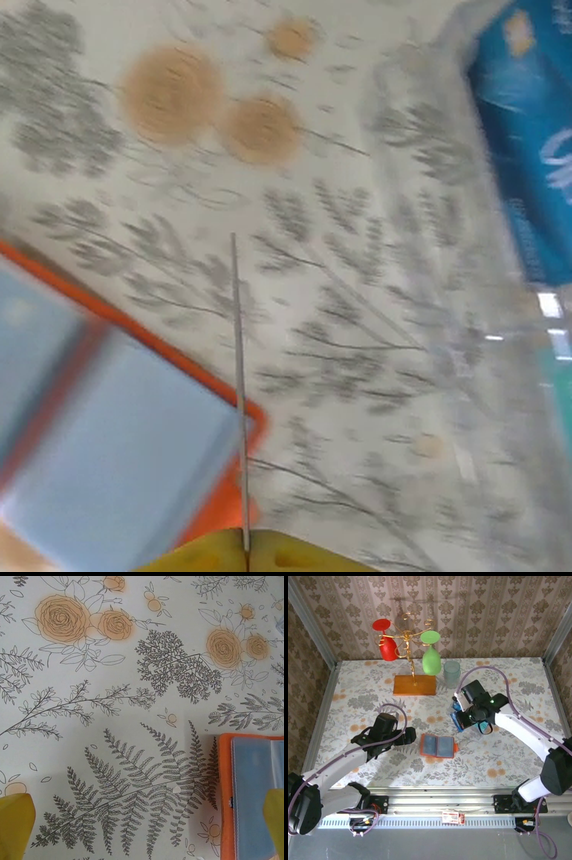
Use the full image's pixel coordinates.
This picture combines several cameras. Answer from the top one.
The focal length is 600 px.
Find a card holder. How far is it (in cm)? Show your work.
Position in the image: (52, 410)
Endpoints: (3, 522), (131, 319)
Apparent size = sqrt((131 - 3)^2 + (522 - 319)^2) = 240 px
True size ≈ 9.9 cm
Depth = focal length * true size / apparent size = 600 * 9.9 / 240 = 24.8 cm
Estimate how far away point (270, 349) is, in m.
0.237
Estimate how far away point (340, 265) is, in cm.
23.3
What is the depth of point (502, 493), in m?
0.221
